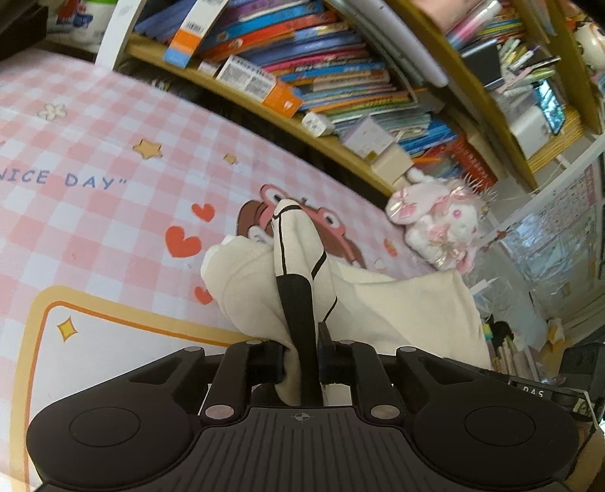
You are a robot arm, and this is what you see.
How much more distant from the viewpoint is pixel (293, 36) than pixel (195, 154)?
Around 0.061m.

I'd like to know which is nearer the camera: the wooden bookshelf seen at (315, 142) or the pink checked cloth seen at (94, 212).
The pink checked cloth.

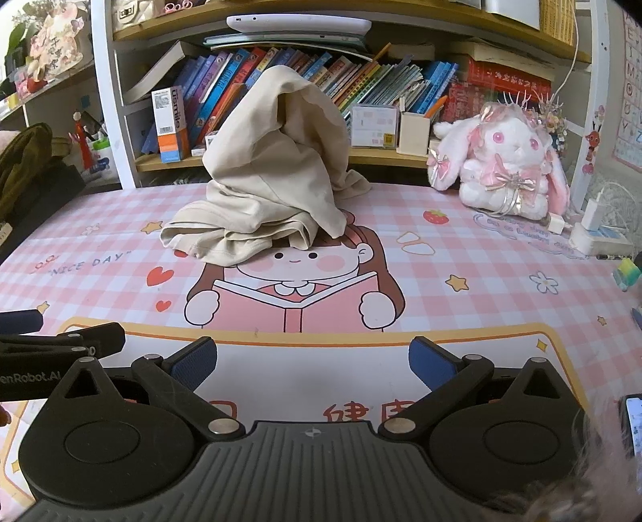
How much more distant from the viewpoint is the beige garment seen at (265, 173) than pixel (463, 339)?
Around 0.084m.

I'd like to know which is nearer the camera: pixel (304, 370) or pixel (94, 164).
Pixel (304, 370).

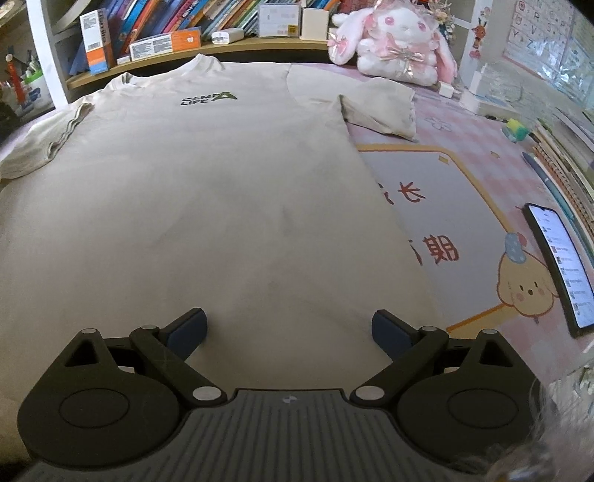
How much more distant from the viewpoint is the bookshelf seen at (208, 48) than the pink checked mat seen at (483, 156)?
Around 0.124m.

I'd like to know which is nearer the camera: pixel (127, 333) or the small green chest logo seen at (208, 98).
Pixel (127, 333).

